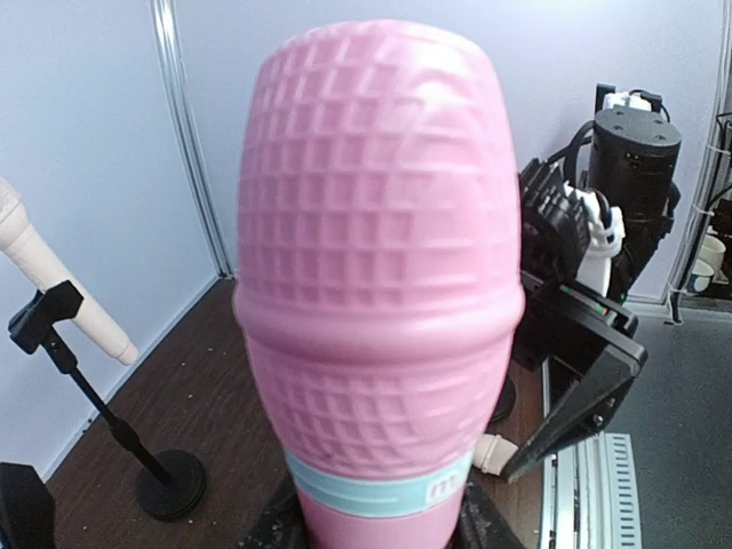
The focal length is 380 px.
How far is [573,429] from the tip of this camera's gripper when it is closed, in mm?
134

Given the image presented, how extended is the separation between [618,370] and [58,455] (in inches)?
29.93

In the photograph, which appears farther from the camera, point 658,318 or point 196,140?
point 196,140

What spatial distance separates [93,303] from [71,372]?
0.075m

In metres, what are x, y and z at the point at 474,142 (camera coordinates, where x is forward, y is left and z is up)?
(0.043, -0.012, 0.017)

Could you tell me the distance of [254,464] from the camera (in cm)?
46.3

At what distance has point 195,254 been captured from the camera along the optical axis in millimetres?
822

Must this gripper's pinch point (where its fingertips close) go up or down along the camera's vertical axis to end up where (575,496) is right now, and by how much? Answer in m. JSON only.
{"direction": "down", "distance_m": 0.203}

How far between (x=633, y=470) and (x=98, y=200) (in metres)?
0.931

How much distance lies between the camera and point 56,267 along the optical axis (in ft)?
0.825

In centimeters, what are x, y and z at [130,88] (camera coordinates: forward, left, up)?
(57.2, 47.2, 38.0)

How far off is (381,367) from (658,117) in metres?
0.256

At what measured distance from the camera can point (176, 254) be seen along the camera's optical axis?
2.502ft

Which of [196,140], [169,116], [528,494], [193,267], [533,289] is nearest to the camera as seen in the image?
[533,289]

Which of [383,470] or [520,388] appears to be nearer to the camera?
[383,470]

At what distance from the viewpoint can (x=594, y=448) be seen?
425 mm

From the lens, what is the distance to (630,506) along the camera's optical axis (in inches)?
13.69

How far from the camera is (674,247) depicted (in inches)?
22.90

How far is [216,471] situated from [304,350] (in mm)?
520

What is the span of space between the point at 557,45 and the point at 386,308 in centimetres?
63.1

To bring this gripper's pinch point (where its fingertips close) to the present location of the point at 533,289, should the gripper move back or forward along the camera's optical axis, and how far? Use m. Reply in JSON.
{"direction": "forward", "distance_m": 0.111}

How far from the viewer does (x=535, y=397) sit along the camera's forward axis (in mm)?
515

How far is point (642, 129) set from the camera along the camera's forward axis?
0.571ft

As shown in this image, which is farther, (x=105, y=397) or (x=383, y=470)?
(x=105, y=397)

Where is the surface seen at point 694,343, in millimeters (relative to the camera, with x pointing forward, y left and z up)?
(537, -586, -106)

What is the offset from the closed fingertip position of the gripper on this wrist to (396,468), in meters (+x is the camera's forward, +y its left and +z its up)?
(-0.043, -0.002, 0.027)

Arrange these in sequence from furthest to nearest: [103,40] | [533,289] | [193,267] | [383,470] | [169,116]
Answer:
[193,267], [169,116], [103,40], [533,289], [383,470]
